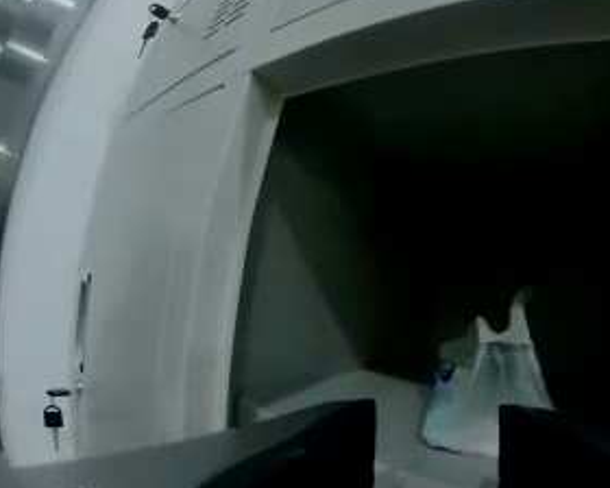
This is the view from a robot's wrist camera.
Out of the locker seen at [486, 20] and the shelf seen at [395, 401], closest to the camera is the locker.
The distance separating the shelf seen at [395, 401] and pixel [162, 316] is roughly 18.4 centimeters.
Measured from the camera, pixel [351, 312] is 32.3 centimeters away.
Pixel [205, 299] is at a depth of 19.6 centimeters.
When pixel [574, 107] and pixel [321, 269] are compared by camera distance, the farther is pixel [321, 269].
